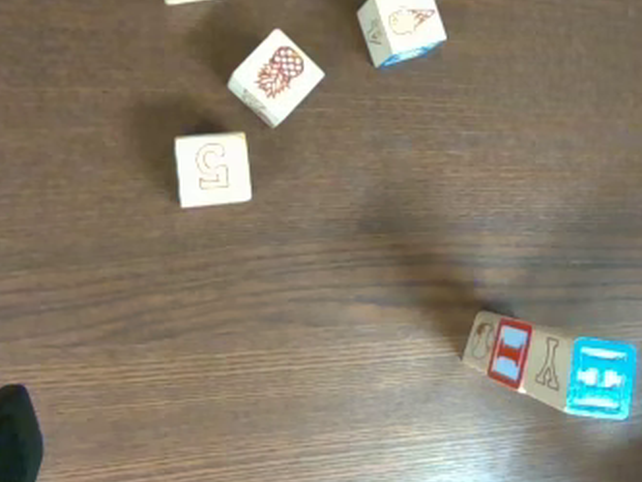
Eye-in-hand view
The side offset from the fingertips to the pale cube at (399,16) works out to 2.3 centimeters right.
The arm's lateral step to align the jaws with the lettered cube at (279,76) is 3.2 centimeters left.
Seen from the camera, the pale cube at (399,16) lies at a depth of 30.4 centimeters.
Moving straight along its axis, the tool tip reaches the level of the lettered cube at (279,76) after 20.9 centimeters.
